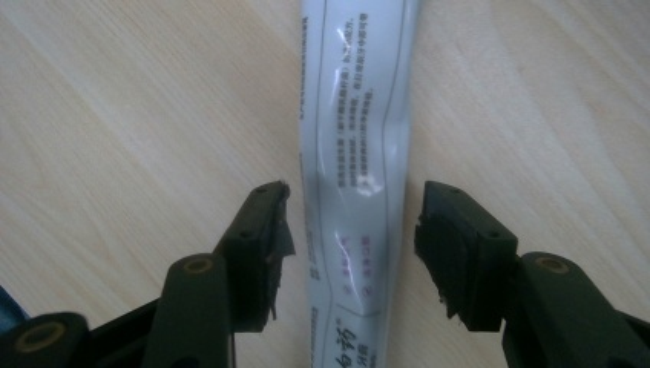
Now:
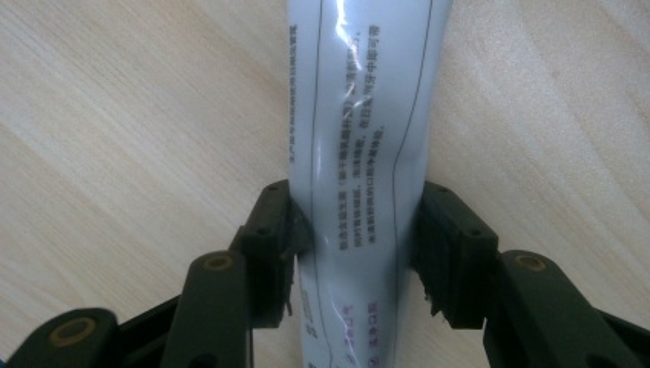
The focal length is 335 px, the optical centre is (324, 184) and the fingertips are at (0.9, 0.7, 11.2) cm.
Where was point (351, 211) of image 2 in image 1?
[348, 157]
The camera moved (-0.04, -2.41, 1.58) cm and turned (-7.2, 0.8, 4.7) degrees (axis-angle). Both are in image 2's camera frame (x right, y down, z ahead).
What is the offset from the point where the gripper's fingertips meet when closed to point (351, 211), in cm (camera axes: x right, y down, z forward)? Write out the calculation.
Match in image 1: (348, 157)
Lens distortion: small
Corrected for the turn = (348, 157) rotated by (7.2, -0.8, -4.7) degrees = (340, 112)
Shift in y = 112 − 211 = -99 px
Pixels from centre = 112 − 184 = -72 px
Depth = (focal length × move down − pixels from centre × move ahead) ÷ shift = (335 × (-2.41) − (-72) × 1.58) ÷ (-99) = (-807.35 − (-113.76)) ÷ (-99) = -693.59 ÷ (-99) = 7.0 cm
Right of the camera = (x − centre x) × depth ÷ focal length = (351 − 324) × 7.0 ÷ 335 = 0.6 cm
Down from the camera = (y − centre y) × depth ÷ focal length = (211 − 184) × 7.0 ÷ 335 = 0.6 cm
Offset = (right, down, depth) − fingertips = (0.6, 0.6, 7.0) − (0.9, 0.7, 11.2) = (-0.3, -0.1, -4.2) cm
Would the fingertips close on that exact spot? maybe
